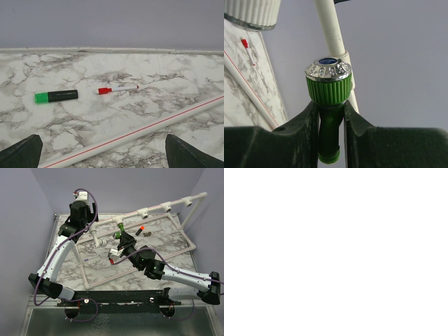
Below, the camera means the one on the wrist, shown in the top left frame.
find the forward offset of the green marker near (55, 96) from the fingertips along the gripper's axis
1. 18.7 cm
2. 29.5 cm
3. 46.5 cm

2

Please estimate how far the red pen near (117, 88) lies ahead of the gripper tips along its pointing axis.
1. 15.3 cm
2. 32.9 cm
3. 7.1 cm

2

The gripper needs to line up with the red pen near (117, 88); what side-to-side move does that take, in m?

Right: 0.017 m.

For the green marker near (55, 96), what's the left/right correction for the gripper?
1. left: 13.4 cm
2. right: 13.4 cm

1

